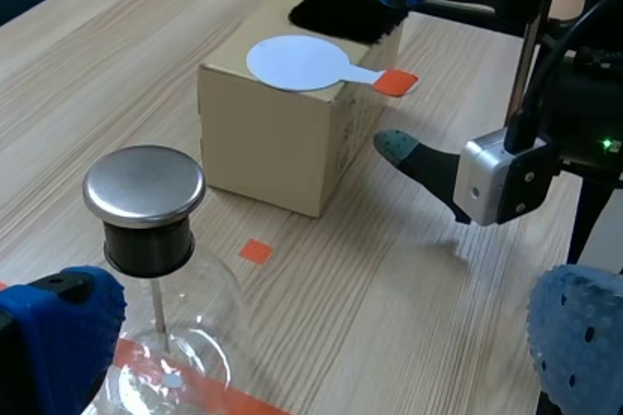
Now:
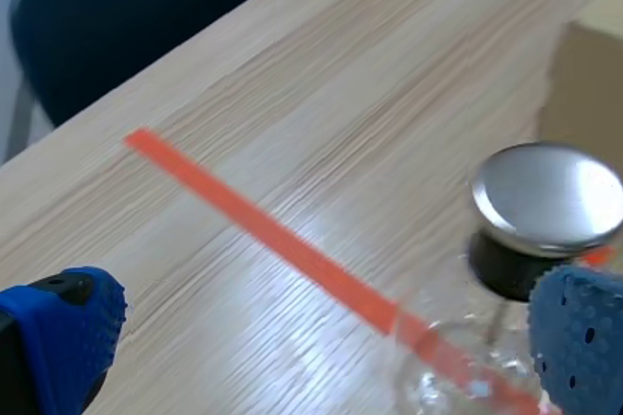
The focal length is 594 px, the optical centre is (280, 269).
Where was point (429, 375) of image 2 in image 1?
[127, 379]
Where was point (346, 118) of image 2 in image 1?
[39, 167]
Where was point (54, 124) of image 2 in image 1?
out of view
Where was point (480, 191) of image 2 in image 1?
[91, 186]
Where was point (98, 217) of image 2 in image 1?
out of view
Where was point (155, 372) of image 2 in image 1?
out of view
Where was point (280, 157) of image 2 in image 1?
out of view
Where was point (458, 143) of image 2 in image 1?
hidden
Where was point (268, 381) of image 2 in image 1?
out of view
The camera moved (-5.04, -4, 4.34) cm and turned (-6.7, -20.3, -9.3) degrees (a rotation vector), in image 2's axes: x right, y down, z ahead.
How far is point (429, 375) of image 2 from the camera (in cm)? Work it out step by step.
In image 1: (127, 379)
Lens distortion: small
With the camera's turn undone = (127, 379) rotated by (6.7, 20.3, 9.3) degrees = (331, 298)
Shift in x = 331 - 429 = -98 px
Pixels from centre = 331 - 280 = 51 px
Depth = (focal length · move right - pixels from centre · move ahead) / shift = (594 · (-5.04) - 51 · 4.34) / (-98) = (-2993.76 - 221.34) / (-98) = -3215.1 / (-98) = 32.8 cm
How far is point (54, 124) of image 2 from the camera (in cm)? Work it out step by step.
In image 1: out of view, so can't triangulate
Depth ≈ 50.2 cm
